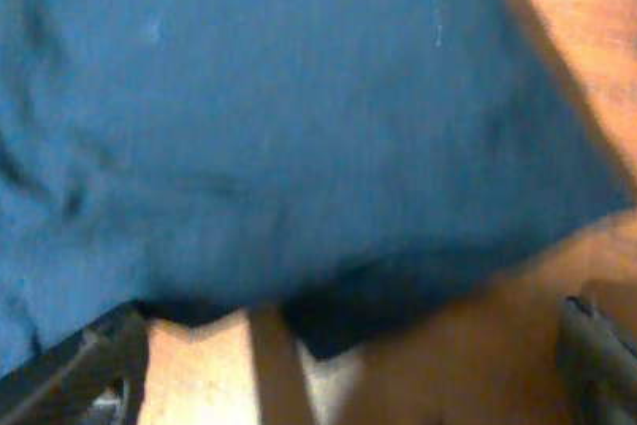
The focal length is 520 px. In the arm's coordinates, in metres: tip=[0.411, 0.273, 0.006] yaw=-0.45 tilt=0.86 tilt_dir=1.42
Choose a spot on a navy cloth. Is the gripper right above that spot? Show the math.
Navy cloth: pixel (206, 110)
Where the gripper would land: (371, 347)
Offset right in the picture: about -0.040 m
Offset up in the picture: about 0.057 m
Picture right, in the arm's axes = (cos(yaw), sin(yaw)) = (cos(-0.45), sin(-0.45)) = (0.900, -0.435)
Picture up, in the arm's axes = (-sin(yaw), cos(yaw)) = (0.435, 0.900)
Move = offset right * picture right + offset up * picture up = -0.040 * (0.900, -0.435) + 0.057 * (0.435, 0.900) = (-0.011, 0.069) m
New position = tip + move = (0.411, 0.273) + (-0.011, 0.069) = (0.400, 0.342) m
Length of the move = sqrt((-0.011)^2 + 0.069^2) = 0.070 m
Lined up (within 0.02 m)? 0.070 >= 0.02, so no
